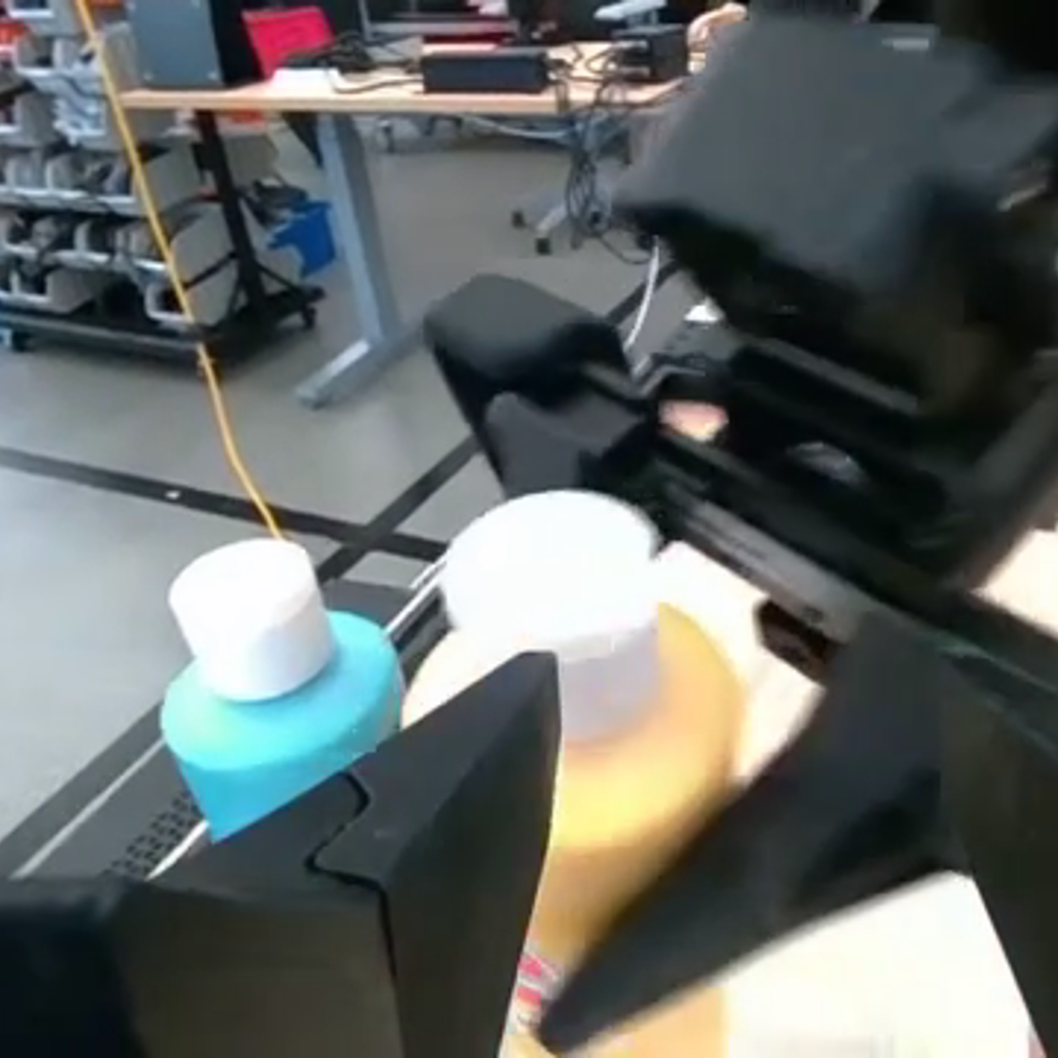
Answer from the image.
Input: If this photo were printed on thin paper and held up to a light, would the yellow paint bottle at pixel 551,571 look to the right or left of the white cap at pixel 242,592 when seen from the back? Answer in JSON.
Output: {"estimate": "left"}
Input: Which has fewer pixel columns between it and the image's left edge: the yellow paint bottle at pixel 551,571 or the blue bottle at pixel 283,700? Answer in JSON.
Output: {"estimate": "the blue bottle"}
Input: Which half of a non-mirrored copy of this photo contains the blue bottle at pixel 283,700, left or right? Answer in JSON.
Output: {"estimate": "left"}
